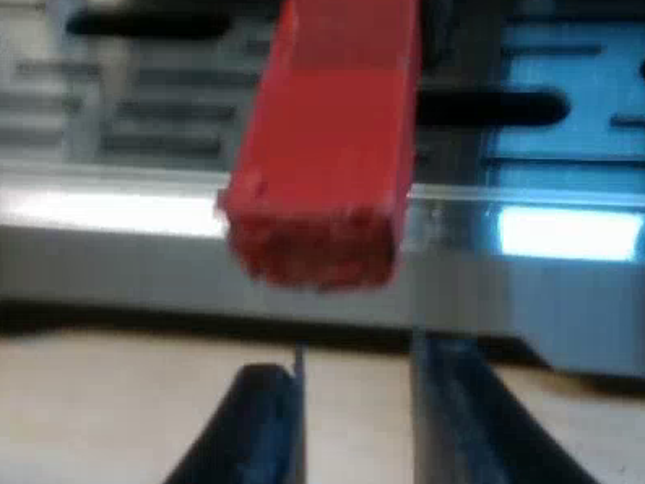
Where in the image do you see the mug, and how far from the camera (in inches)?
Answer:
Not in view
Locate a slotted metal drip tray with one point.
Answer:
column 614, row 145
